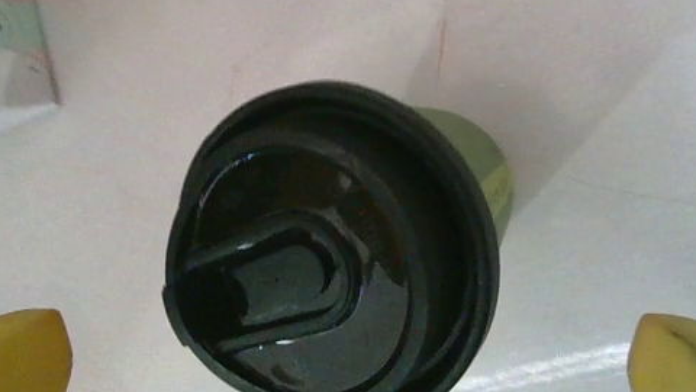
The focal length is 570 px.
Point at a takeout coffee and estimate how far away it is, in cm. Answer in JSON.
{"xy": [332, 253], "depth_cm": 12.6}
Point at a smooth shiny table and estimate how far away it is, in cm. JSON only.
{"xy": [635, 6], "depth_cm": 20.2}
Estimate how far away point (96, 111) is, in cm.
33.0
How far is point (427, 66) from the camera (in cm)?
23.9
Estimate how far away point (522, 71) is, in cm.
22.2
